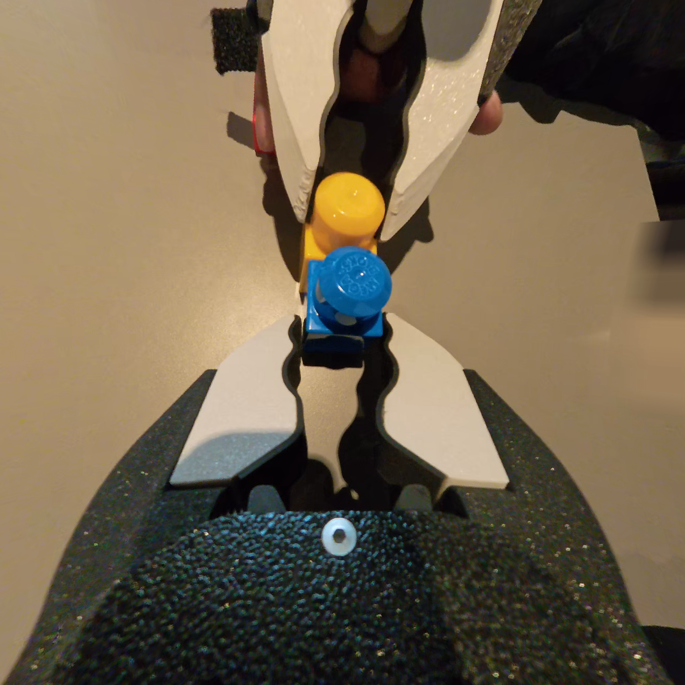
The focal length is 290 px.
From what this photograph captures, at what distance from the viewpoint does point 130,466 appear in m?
0.064

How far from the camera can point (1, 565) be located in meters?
0.104

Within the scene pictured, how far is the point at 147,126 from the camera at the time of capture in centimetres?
15.5

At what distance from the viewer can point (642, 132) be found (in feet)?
0.849

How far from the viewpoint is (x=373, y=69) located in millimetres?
137

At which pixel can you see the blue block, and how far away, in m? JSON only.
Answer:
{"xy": [343, 307], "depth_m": 0.098}

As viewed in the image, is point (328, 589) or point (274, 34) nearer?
point (328, 589)

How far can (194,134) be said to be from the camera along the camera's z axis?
16.1 cm

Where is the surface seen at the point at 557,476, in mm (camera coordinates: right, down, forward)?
(48, 30, 64)

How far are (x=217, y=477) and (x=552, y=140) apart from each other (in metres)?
0.316

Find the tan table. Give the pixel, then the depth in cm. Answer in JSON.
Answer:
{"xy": [111, 259], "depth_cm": 13.6}

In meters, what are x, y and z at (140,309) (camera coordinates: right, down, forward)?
(-0.094, -0.016, 0.134)

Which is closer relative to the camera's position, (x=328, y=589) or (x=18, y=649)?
(x=328, y=589)

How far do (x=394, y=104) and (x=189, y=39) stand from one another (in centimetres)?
13.3

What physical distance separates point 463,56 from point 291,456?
0.451 ft

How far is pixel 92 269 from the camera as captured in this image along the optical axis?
133mm

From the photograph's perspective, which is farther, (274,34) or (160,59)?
(160,59)

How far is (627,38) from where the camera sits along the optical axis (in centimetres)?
20.5
